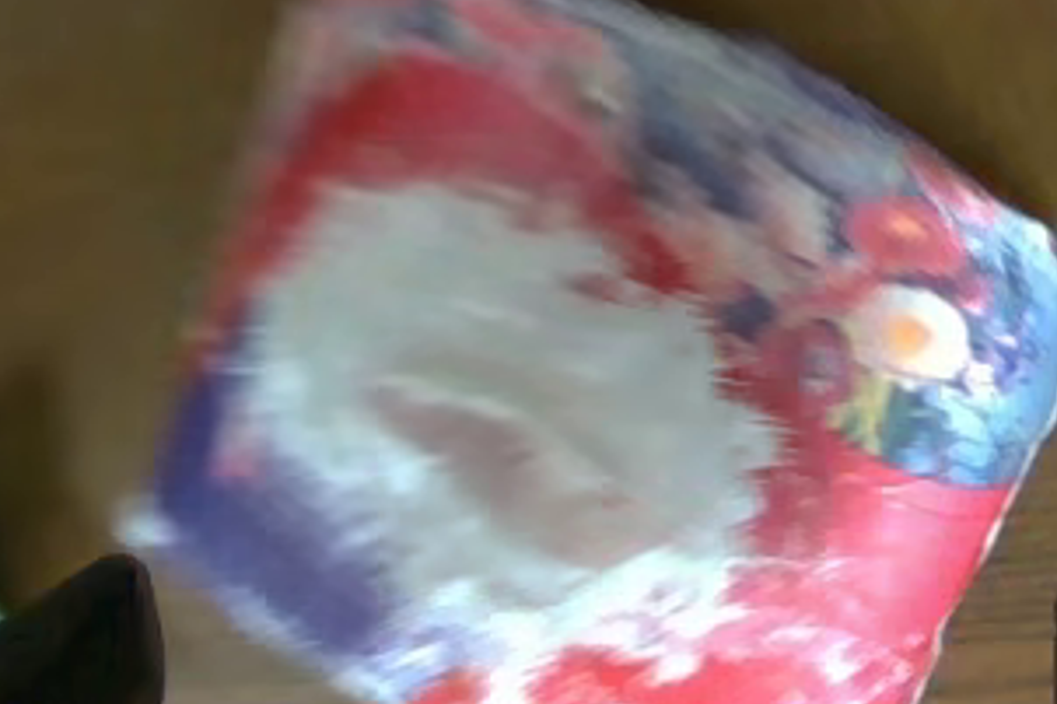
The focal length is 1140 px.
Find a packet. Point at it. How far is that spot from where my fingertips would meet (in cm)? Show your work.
Where the fingertips would meet: pixel (589, 624), depth ≈ 9.5 cm
Packet: pixel (628, 369), depth ≈ 15.7 cm
Ahead = object depth − fingertip depth = 15.7 − 9.5 = 6.2 cm
Right of the fingertips ≈ 0.5 cm
Down from the fingertips ≈ -1.2 cm
Straight-line distance = √(ahead² + right² + down²) = √(6.2² + 0.5² + (-1.2)²) = 6.3 cm
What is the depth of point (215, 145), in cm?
26.8
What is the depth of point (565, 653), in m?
0.157
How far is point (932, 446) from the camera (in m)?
0.147
